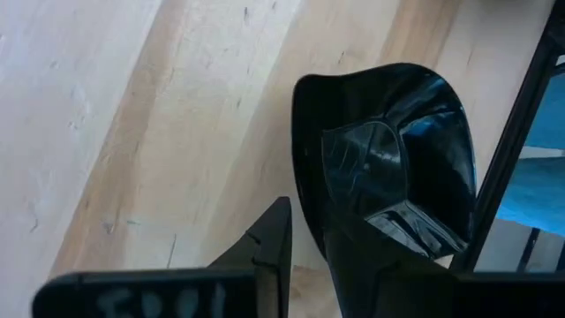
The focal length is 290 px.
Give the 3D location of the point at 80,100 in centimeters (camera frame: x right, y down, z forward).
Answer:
(-6.9, -2.1, 9.5)

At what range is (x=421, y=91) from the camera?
10.5cm

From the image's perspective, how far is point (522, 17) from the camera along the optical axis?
159mm

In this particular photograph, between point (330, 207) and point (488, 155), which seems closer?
point (330, 207)

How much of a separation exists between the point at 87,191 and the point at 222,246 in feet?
0.176

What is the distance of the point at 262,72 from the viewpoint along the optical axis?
0.115 meters

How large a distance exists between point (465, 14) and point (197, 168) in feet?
0.502

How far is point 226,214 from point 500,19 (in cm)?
17.7

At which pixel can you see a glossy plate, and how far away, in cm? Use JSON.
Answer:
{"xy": [387, 168], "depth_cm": 11.1}

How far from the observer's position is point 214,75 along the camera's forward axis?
10.9 centimetres

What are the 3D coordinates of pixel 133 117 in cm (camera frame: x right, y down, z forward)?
(-5.4, -1.6, 10.2)

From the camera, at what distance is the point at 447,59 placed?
145 mm

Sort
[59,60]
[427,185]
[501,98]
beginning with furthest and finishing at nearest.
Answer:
[501,98]
[427,185]
[59,60]

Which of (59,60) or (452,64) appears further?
(452,64)

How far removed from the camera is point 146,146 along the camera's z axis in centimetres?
10.4

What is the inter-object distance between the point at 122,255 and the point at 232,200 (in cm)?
4.5

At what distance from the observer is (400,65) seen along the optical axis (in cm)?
10.1

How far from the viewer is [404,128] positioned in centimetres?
10.9
